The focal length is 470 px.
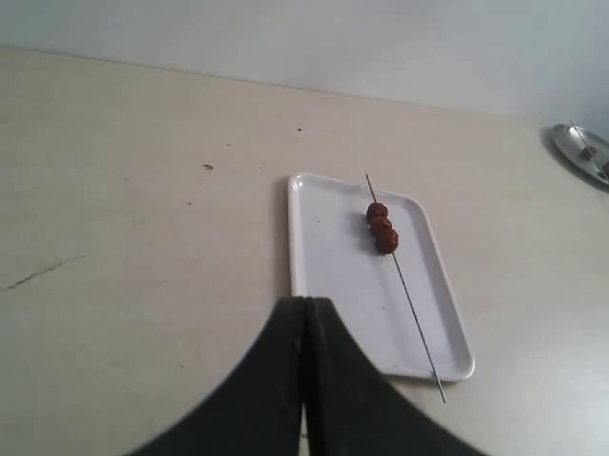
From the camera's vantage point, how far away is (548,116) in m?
0.977

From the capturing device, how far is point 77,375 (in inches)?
14.07

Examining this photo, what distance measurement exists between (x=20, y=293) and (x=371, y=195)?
409 millimetres

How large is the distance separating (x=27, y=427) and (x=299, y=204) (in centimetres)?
34.2

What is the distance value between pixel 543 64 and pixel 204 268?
727mm

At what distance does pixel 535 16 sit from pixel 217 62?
0.510 meters

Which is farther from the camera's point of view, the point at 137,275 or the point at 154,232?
the point at 154,232

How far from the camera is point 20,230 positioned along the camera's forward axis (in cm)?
42.5

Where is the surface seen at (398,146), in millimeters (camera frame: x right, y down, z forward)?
(150, -95, 737)

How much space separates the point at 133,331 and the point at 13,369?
8.7 centimetres

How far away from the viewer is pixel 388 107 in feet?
2.674

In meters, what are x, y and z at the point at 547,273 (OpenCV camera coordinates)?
(0.329, 0.089, 0.636)

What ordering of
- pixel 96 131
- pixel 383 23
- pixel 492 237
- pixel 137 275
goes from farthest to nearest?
pixel 383 23 → pixel 492 237 → pixel 96 131 → pixel 137 275

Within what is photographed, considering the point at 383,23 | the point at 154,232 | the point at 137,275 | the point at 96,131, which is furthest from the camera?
the point at 383,23

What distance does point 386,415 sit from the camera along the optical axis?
6.8 centimetres

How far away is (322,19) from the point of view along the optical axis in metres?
0.674

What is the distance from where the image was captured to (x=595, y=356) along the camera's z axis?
0.555m

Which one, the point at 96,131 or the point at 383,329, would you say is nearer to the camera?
the point at 383,329

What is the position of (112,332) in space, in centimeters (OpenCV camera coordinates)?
(-15.6, 10.3, 38.8)

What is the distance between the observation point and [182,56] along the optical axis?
666 millimetres

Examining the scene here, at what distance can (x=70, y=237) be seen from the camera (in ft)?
1.432

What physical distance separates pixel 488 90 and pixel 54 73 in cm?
71.1

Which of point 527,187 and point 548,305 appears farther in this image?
point 527,187
